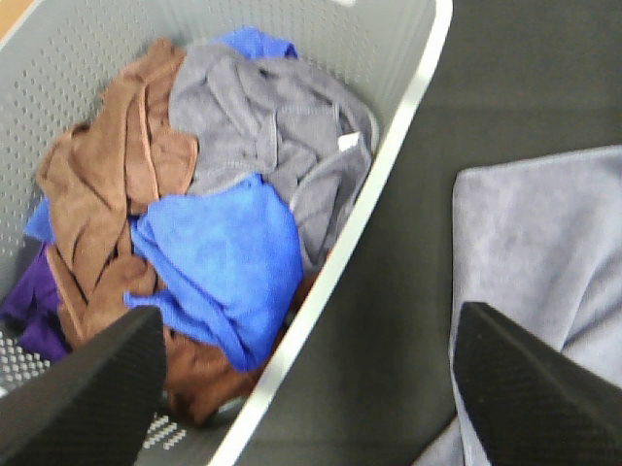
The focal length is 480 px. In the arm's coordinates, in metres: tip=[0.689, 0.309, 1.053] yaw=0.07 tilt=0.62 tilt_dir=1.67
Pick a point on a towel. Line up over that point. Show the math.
Towel: pixel (224, 249)
Where the gripper would land: (308, 338)
Error right in the image ≈ -0.069 m
Error up in the image ≈ 0.069 m
Image right, in the arm's axes = (cos(yaw), sin(yaw)) = (cos(0.07), sin(0.07)) = (0.998, 0.070)
Image up, in the arm's axes = (-sin(yaw), cos(yaw)) = (-0.070, 0.998)
Move = error right × image right + error up × image up = -0.069 × (0.998, 0.070) + 0.069 × (-0.070, 0.998) = (-0.074, 0.064) m
New position = tip + move = (0.689, 0.309) + (-0.074, 0.064) = (0.615, 0.373) m
Distance to move = √((-0.074)² + 0.064²) = 0.098 m
Already lined up (within 0.02 m)? 0.098 ≥ 0.02, so no
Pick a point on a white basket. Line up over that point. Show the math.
White basket: pixel (65, 49)
Where the gripper would land: (308, 338)
Error right in the image ≈ -0.189 m
Error up in the image ≈ 0.214 m
Image right, in the arm's axes = (cos(yaw), sin(yaw)) = (cos(0.07), sin(0.07)) = (0.998, 0.070)
Image up, in the arm's axes = (-sin(yaw), cos(yaw)) = (-0.070, 0.998)
Move = error right × image right + error up × image up = -0.189 × (0.998, 0.070) + 0.214 × (-0.070, 0.998) = (-0.204, 0.200) m
New position = tip + move = (0.689, 0.309) + (-0.204, 0.200) = (0.485, 0.509) m
Distance to move = √((-0.204)² + 0.200²) = 0.286 m
Already lined up (within 0.02 m)? 0.286 ≥ 0.02, so no
